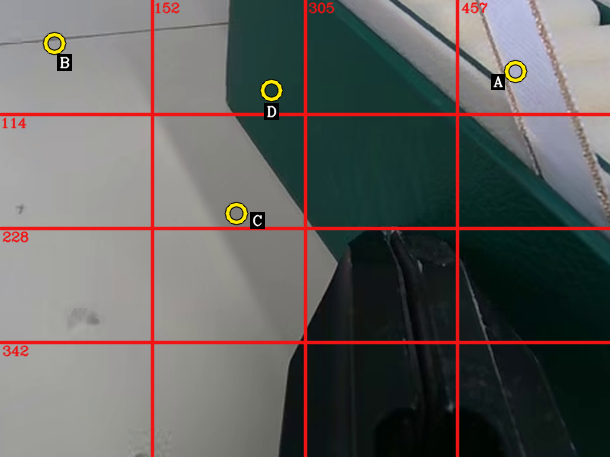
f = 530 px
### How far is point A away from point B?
177 mm

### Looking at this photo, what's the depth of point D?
139 mm

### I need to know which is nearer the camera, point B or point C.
point C

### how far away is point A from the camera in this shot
68 mm

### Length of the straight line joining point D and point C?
34 mm

